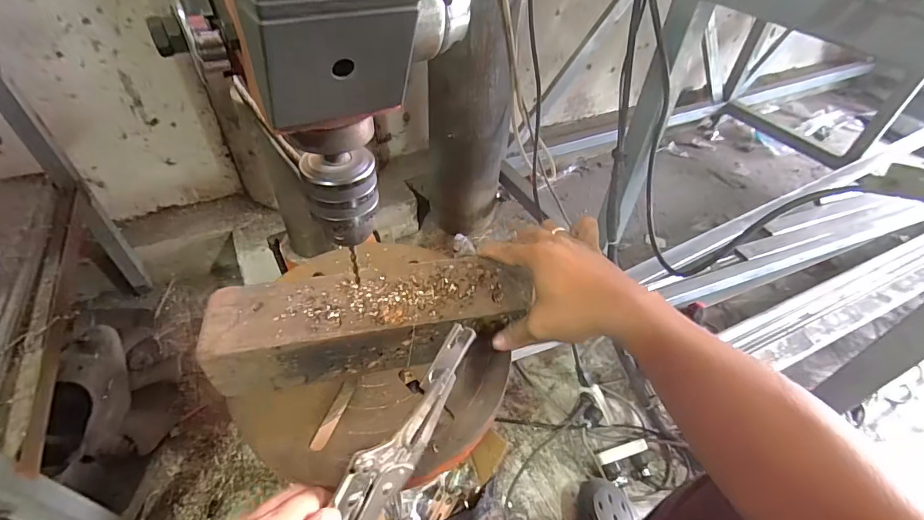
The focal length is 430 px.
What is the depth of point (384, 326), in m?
0.420
